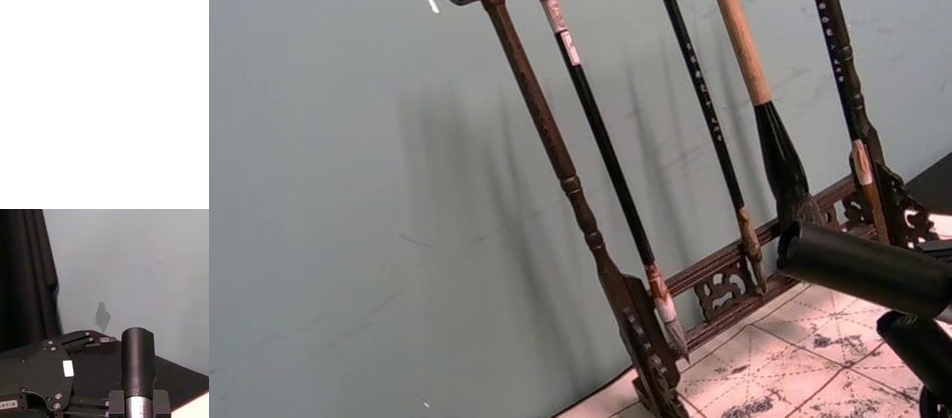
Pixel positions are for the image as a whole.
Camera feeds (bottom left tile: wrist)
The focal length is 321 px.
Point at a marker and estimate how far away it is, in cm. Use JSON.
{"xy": [138, 372], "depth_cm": 16.4}
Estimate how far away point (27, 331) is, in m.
0.886
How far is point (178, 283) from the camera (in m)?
0.543
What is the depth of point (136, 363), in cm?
16.6
